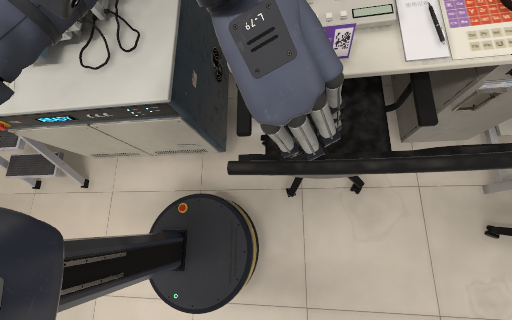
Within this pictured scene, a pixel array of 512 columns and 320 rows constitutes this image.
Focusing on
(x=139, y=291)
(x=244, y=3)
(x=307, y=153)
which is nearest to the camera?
(x=244, y=3)

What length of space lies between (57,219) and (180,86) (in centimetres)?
141.0

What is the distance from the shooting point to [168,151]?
1.356m

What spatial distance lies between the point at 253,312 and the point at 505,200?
1373mm

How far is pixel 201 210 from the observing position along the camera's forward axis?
3.840 feet

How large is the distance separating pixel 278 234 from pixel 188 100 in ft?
2.765

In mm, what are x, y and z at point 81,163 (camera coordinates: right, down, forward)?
(-1199, 24, 1668)

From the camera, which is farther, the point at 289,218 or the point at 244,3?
the point at 289,218

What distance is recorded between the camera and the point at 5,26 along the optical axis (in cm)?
26.1

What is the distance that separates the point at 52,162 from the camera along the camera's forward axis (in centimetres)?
139.6

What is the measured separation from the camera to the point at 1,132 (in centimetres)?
127.0

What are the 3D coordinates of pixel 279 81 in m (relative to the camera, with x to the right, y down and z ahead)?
(0.017, -0.055, 0.171)

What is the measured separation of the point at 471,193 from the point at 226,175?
4.233ft

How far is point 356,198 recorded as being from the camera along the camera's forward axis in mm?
1310

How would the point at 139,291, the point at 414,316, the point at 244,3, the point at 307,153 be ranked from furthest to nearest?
the point at 139,291
the point at 414,316
the point at 307,153
the point at 244,3

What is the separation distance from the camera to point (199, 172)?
1503 millimetres

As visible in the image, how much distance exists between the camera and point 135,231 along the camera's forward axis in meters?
1.478

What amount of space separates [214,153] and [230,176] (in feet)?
0.567

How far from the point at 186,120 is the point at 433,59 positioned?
0.832 metres

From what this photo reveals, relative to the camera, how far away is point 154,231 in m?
1.184

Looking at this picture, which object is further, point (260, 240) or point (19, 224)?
point (260, 240)

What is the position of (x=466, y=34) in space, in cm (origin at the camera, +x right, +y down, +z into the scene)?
(56.2, -33.5, 64.8)

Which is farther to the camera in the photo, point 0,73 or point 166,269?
point 166,269
